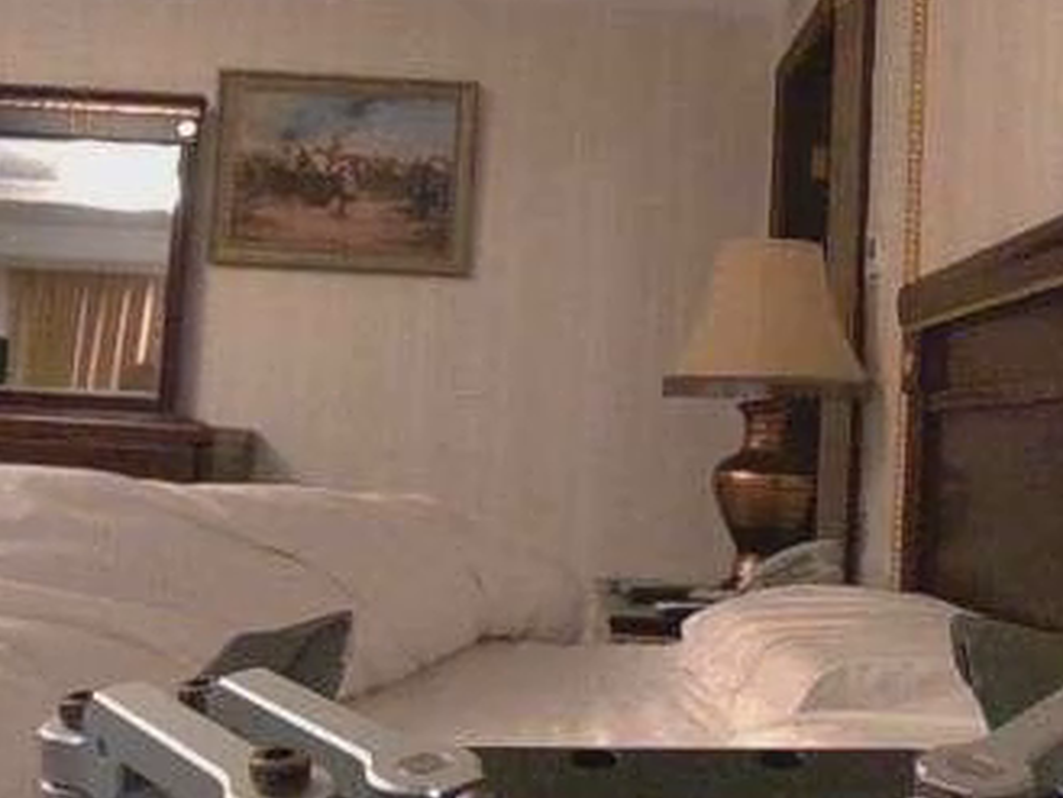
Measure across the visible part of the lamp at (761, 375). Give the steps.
Real span ≈ 55.7 cm
Opposite edges: (720, 251), (810, 521)
Span in pixels = √((810 - 720)² + (521 - 251)²) = 285 px
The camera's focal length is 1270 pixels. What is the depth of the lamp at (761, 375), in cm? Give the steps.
Depth = focal length × real span / span in pixels = 1270 × 55.7 / 285 = 248.2 cm
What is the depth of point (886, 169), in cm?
246.7
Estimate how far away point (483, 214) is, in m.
3.70
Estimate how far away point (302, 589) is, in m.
1.26
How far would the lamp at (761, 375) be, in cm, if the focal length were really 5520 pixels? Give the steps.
Depth = focal length × real span / span in pixels = 5520 × 55.7 / 285 = 1078.8 cm
